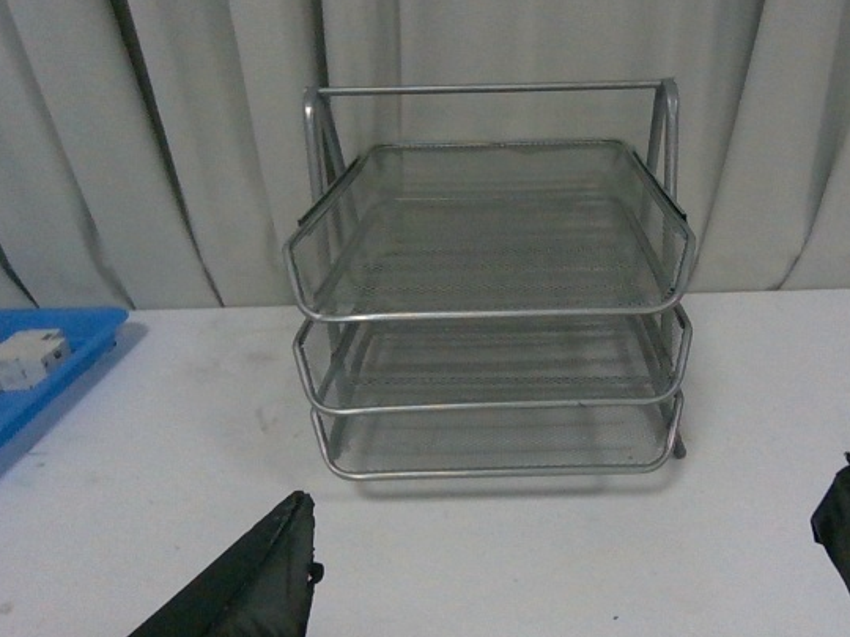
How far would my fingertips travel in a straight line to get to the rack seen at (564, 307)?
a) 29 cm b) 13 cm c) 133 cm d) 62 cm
a
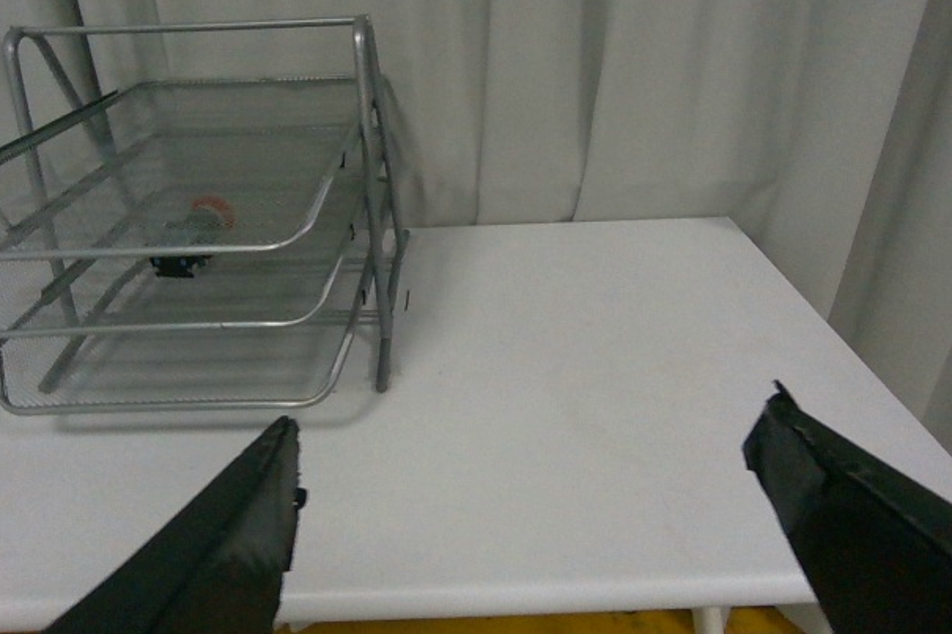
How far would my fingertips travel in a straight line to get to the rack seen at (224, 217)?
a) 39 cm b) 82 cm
a
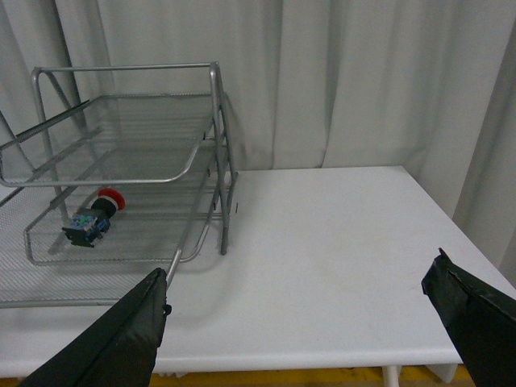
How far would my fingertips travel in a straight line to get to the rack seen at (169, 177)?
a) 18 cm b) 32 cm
b
